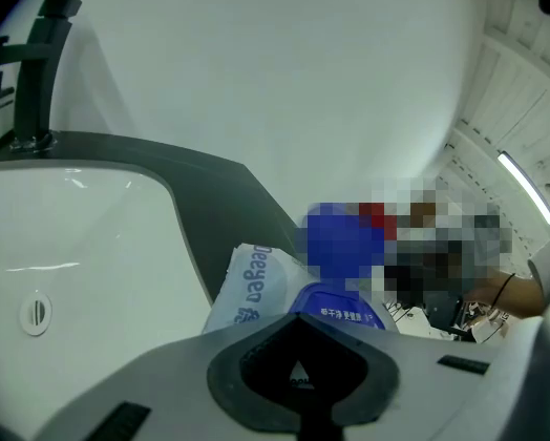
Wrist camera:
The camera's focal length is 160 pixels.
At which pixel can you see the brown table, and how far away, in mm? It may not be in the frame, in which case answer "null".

null

how far the point at (359, 173) from the pack @ (252, 285)
Answer in mm. Number only. It may not be in the frame, in which case answer "null".

883

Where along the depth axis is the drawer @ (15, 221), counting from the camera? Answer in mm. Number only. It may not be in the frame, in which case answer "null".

null

what is distance of the point at (221, 117) to the camera
Answer in mm. Number only.

283

